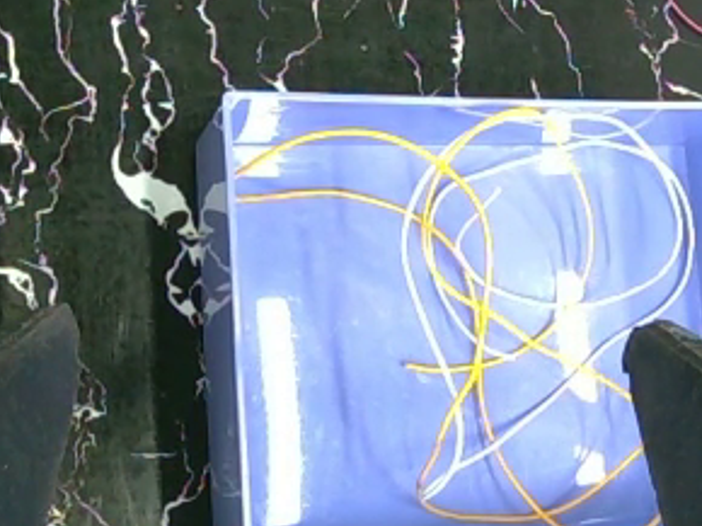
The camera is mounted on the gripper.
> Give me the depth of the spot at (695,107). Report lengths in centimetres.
34.1 cm
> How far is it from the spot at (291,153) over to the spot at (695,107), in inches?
6.0 in
